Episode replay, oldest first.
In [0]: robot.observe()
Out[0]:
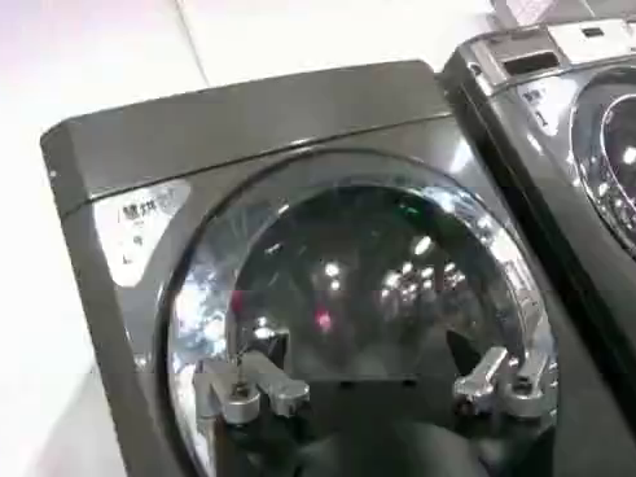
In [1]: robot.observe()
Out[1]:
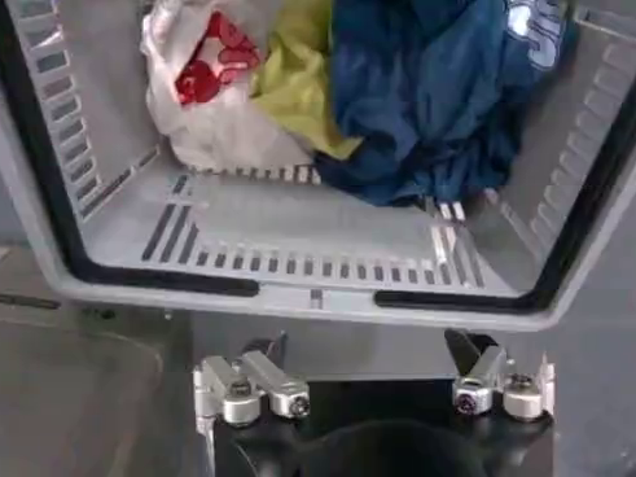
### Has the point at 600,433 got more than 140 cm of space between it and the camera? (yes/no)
no

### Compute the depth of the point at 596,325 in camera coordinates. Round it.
around 71 cm

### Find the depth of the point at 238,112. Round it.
around 51 cm

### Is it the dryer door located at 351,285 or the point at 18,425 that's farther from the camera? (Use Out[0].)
the point at 18,425

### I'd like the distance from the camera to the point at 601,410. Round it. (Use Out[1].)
around 82 cm

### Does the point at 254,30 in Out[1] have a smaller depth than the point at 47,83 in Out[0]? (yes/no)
yes

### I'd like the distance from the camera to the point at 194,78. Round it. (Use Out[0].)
around 179 cm

